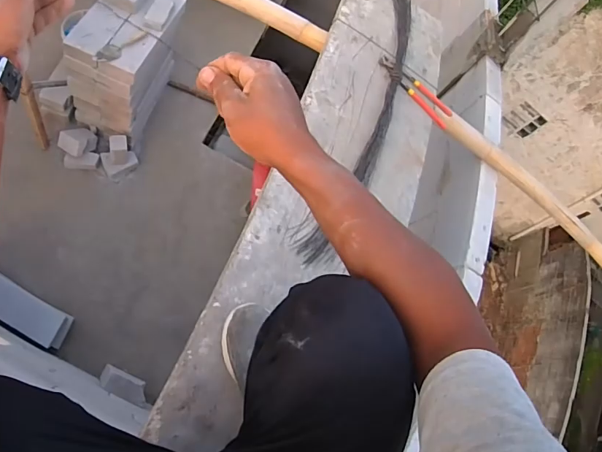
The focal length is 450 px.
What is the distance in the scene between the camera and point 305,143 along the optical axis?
1.291 ft

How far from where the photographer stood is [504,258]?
24.626 feet

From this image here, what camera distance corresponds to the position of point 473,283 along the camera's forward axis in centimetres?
110.4

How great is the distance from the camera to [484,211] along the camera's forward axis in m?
1.161

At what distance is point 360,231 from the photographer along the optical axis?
0.390 m

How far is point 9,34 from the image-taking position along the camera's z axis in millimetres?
286

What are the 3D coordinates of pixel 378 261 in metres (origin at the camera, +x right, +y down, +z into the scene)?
(0.068, 0.030, 0.386)

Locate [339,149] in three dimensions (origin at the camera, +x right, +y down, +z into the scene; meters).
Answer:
(0.082, -0.154, 0.925)

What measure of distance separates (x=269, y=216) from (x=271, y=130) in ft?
1.443

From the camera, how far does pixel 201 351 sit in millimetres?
710

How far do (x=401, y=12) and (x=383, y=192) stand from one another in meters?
0.556

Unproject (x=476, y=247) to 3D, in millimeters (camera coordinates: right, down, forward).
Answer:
(470, 56, 1119)

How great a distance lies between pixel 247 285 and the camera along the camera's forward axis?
2.512ft

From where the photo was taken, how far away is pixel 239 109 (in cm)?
39.2

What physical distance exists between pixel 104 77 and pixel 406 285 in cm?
193.4
